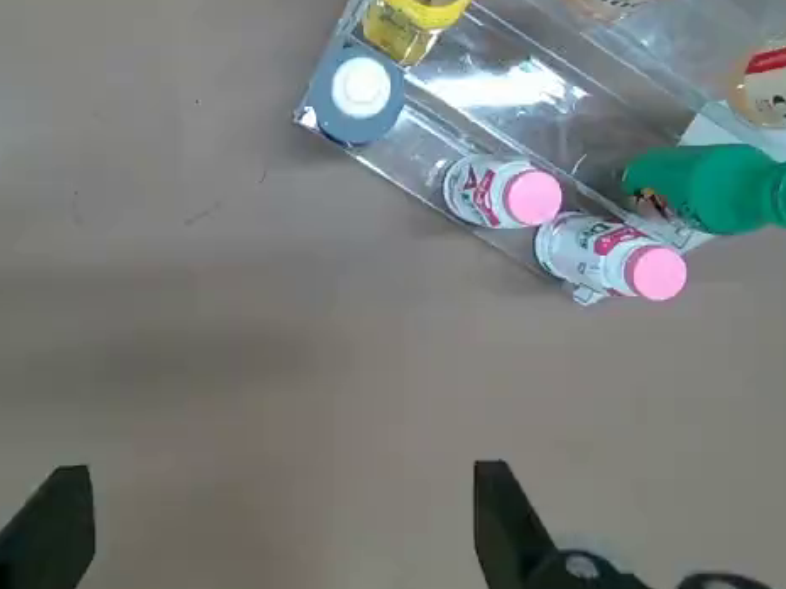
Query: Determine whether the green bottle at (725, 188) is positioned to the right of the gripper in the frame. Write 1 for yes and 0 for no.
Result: 1
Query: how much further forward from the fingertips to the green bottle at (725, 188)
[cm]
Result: 28.9 cm
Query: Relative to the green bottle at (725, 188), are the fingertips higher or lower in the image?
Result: lower
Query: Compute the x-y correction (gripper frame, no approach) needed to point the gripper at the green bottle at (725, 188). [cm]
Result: 27.6 cm right and 5.5 cm up
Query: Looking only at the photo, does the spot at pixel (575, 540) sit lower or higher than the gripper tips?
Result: lower
